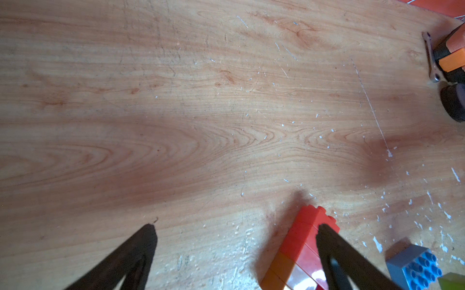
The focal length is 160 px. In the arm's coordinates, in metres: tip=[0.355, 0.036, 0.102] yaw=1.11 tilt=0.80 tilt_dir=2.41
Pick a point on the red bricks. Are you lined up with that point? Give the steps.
Red bricks: pixel (304, 233)
Going straight down, the gripper lands at: (213, 214)
Gap right in the picture ≈ 0.093 m
Gap up in the picture ≈ -0.017 m
Picture right, in the arm's axes = (cos(yaw), sin(yaw)) = (cos(1.11), sin(1.11)) = (0.445, 0.896)
Picture up, in the arm's axes = (-sin(yaw), cos(yaw)) = (-0.896, 0.445)
Move = gap right · picture right + gap up · picture up = 0.093 · (0.445, 0.896) + (-0.017) · (-0.896, 0.445) = (0.057, 0.076) m
Target = tip + move = (0.355, 0.036) + (0.057, 0.076) = (0.412, 0.112) m
Distance to move = √(0.057² + 0.076²) = 0.095 m
Lined up (within 0.02 m)? 0.095 ≥ 0.02, so no
